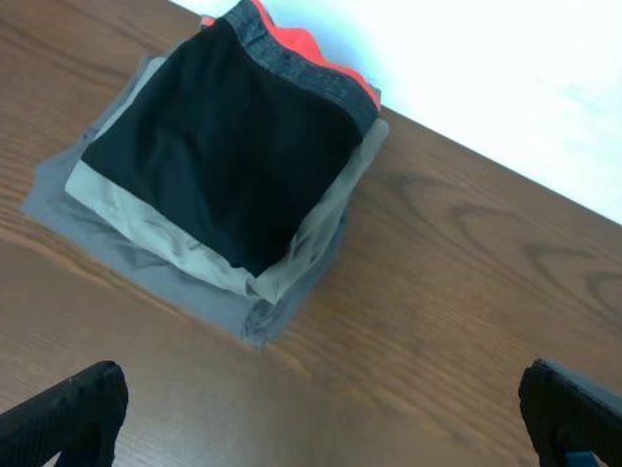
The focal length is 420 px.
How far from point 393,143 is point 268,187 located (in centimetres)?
22.0

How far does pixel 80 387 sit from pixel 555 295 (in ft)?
1.837

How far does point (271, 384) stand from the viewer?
42.3 cm

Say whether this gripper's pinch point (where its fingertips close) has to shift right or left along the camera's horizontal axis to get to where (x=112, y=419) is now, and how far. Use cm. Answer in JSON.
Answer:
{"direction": "left", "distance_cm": 4.6}

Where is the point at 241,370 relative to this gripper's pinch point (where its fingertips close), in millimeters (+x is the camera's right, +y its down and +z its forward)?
(-71, 103, 327)

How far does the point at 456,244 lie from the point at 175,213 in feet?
1.082

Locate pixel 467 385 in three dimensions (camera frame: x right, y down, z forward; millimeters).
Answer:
(173, 168, 458)

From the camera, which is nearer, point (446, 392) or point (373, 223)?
point (446, 392)

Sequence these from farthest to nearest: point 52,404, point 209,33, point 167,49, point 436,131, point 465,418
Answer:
point 436,131 > point 167,49 > point 465,418 > point 209,33 > point 52,404

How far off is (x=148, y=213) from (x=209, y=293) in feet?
0.308

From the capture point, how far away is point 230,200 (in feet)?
1.229

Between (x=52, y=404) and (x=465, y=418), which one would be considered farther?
(x=465, y=418)

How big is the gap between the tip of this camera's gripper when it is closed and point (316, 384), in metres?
0.356

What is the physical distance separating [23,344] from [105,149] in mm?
195

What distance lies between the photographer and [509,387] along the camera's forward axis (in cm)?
46.6

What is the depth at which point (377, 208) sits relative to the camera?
1.670 ft

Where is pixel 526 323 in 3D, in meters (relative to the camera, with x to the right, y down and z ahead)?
(0.260, 0.108, 0.495)

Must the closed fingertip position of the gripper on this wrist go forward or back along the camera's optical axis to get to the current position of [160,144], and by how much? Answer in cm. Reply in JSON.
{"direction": "forward", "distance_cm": 28.9}

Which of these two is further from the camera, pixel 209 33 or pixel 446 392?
pixel 446 392

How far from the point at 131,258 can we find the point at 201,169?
0.118 m

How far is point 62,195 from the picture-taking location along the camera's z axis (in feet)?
1.354

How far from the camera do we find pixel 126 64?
50.6cm

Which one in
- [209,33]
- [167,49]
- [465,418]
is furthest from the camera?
[167,49]

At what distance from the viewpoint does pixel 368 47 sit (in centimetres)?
48.8

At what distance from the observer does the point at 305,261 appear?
399mm

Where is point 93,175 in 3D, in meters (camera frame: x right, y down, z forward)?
(-0.205, -0.055, 0.405)

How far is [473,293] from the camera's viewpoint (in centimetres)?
49.5
